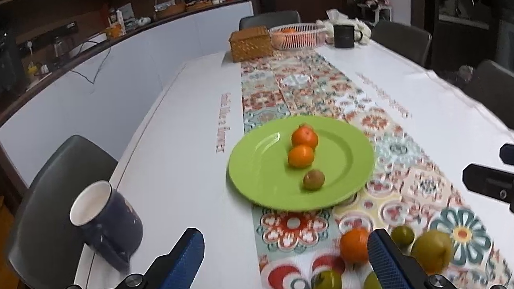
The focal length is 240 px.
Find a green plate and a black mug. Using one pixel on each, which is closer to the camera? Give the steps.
Green plate: pixel (260, 171), depth ≈ 36.2 cm
Black mug: pixel (344, 31), depth ≈ 82.7 cm
Compare the depths: 36.2 < 82.7
Closer: green plate
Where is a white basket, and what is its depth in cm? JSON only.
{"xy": [307, 35], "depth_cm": 87.1}
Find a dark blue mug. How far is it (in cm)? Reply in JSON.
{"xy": [110, 225], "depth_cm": 23.4}
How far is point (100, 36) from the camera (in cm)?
90.2
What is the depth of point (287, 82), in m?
0.635
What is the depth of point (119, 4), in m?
1.455
